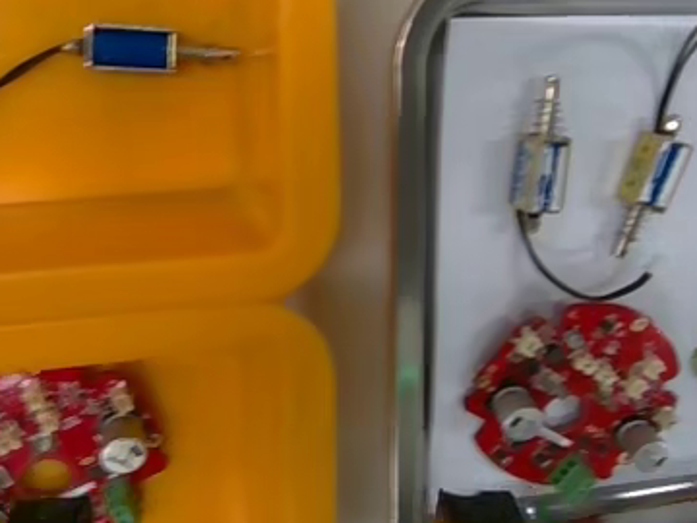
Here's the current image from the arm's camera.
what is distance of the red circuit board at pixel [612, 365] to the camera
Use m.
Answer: around 0.317 meters
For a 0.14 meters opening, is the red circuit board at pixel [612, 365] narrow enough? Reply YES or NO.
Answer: YES
